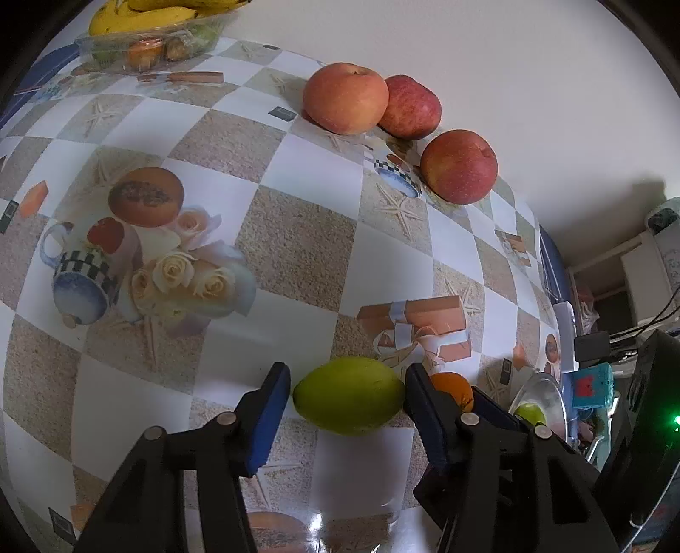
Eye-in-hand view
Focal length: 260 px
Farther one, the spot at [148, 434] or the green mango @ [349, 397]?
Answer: The green mango @ [349, 397] sits farther back.
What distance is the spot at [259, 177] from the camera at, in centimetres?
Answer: 14.3 cm or so.
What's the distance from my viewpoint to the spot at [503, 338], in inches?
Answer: 8.4 in, roughly.
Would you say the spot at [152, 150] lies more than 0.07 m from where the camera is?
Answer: yes
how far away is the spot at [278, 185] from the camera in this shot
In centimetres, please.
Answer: Approximately 14.7 cm.
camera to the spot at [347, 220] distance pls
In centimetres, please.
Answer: 16.2 cm or so.
